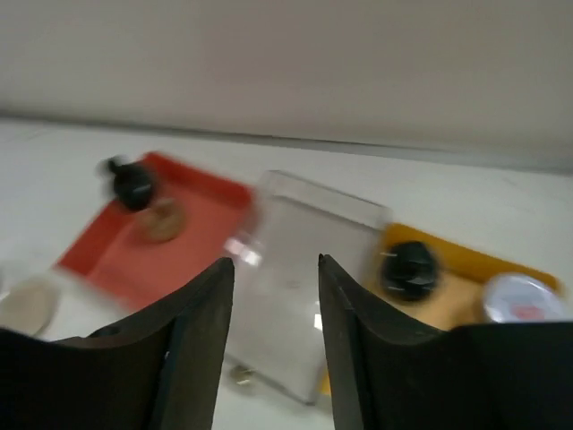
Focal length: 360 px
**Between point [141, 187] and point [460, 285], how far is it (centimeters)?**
roughly 38.4cm

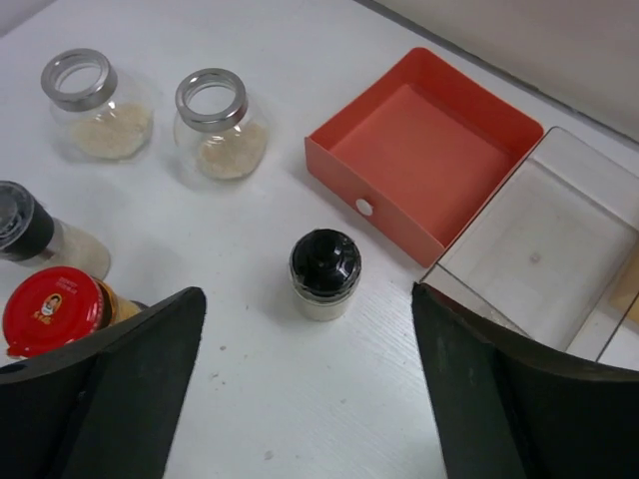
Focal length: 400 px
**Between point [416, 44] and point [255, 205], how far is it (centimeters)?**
roughly 32.5cm

